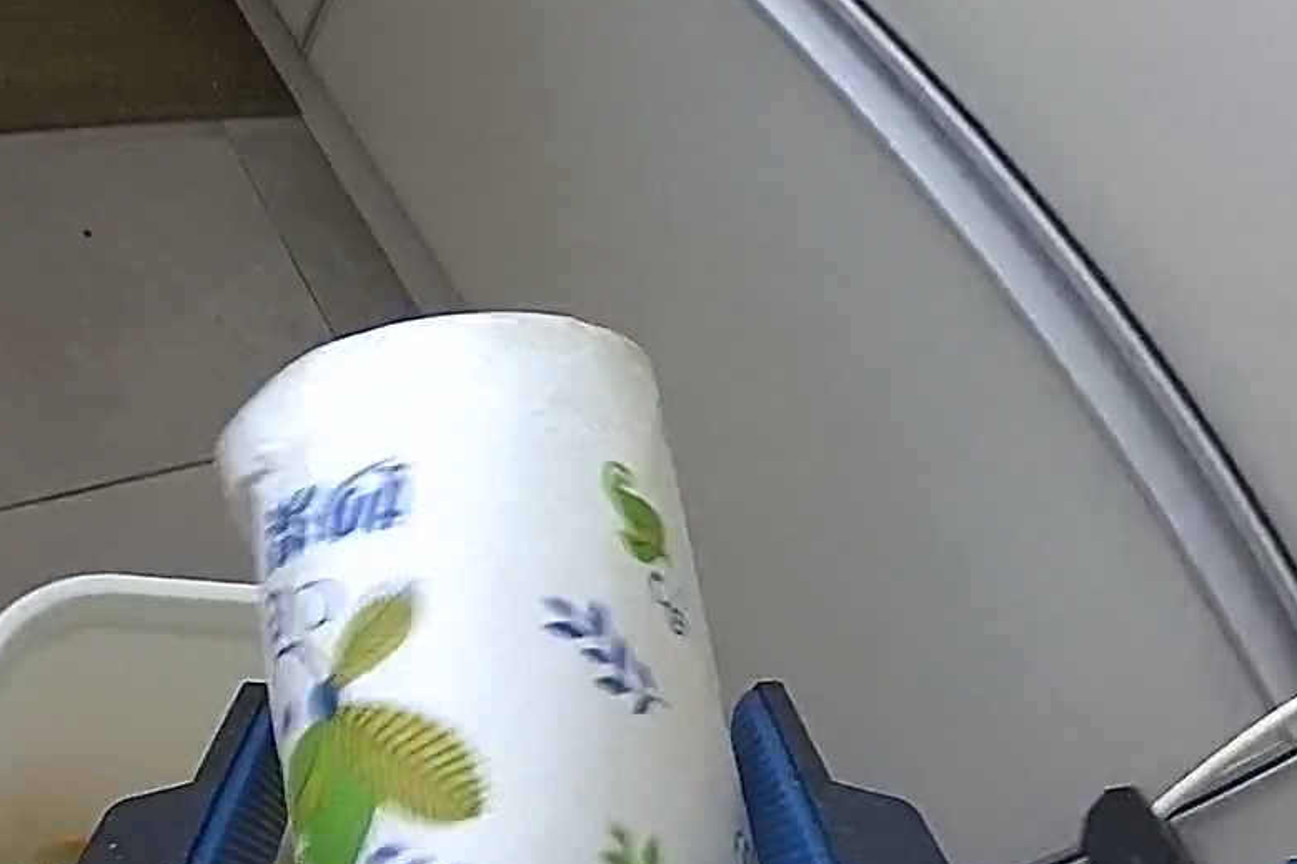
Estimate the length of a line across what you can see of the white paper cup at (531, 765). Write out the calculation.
Actual size ~ 4.2 cm
Edges: (290, 805), (726, 734)
Size in pixels = sqrt((726 - 290)**2 + (805 - 734)**2) = 442 px
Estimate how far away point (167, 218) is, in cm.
71.0
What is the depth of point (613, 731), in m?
0.090
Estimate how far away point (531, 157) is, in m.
0.590
